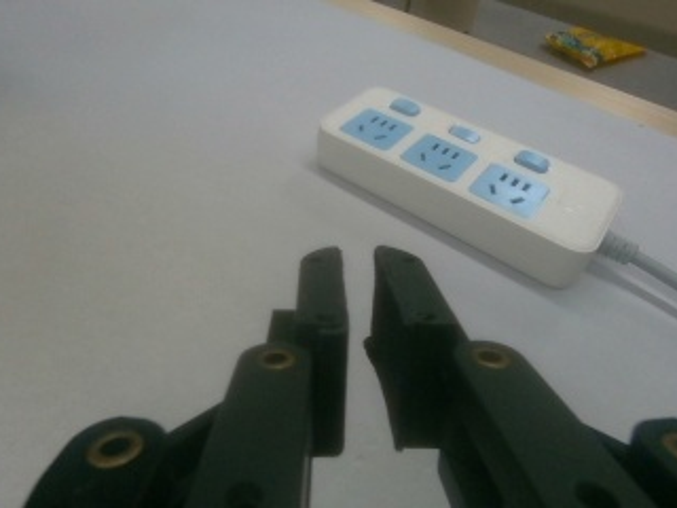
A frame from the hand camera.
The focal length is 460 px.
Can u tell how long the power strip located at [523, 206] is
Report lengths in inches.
6.4 in.
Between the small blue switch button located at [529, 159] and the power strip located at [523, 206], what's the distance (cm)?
4.0 cm.
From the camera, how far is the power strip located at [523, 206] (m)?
0.234 m.
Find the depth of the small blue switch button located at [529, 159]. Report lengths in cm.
25.8 cm.
